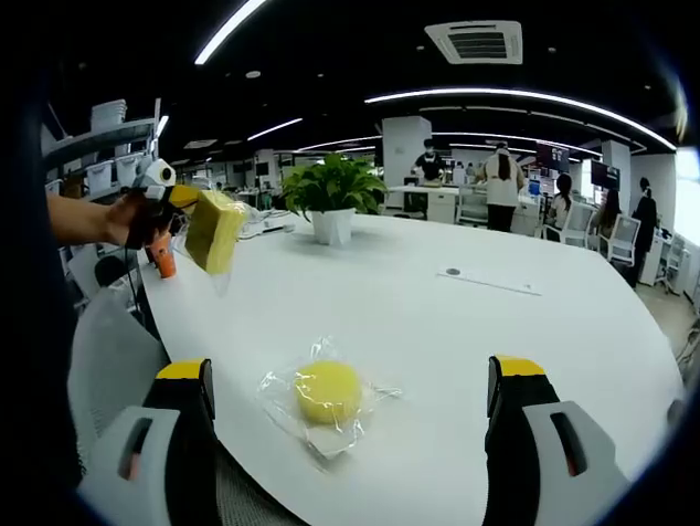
what's the real distance the surface at (204, 222) to the surface at (262, 290) Answer: 0.33 m
In this picture, how far from the camera is the surface at (500, 164)? Answer: 2.01 m
What is the depth value of the surface at (474, 206)? Answer: 2.67 m
What's the camera depth reading for the surface at (262, 290)? Answer: 0.54 m
Give me the range from the camera to the surface at (354, 312). Answer: 0.44 m
what is distance of the surface at (204, 222) to the camera Answer: 0.23 m
Distance of the surface at (474, 211) from camera < 4 m? Write 1 for yes and 0 for no. Answer: 1
